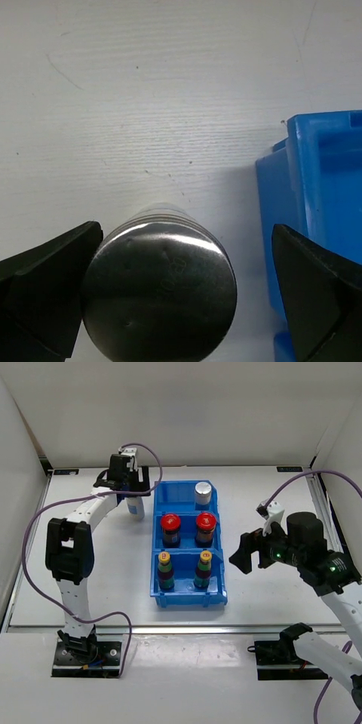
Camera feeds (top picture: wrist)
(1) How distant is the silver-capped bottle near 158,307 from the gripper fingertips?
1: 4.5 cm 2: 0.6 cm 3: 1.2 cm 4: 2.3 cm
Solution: 1
